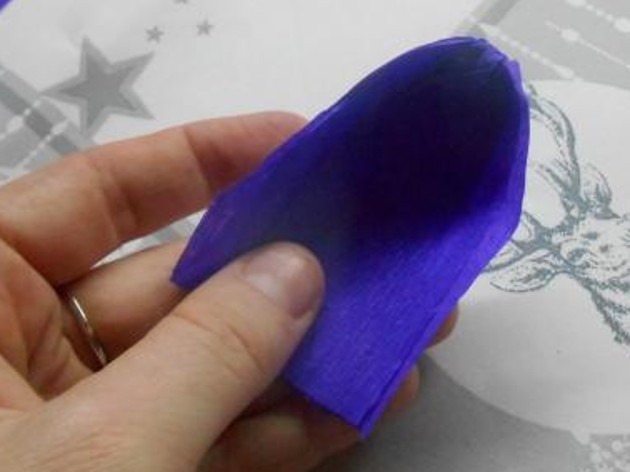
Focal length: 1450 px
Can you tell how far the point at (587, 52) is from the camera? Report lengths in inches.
12.6
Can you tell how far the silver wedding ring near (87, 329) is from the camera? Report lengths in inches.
11.3
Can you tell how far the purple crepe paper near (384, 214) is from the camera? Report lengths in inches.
10.6
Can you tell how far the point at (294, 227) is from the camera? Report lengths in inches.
10.5
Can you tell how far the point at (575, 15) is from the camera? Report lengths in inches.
12.8
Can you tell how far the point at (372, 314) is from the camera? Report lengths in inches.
10.3
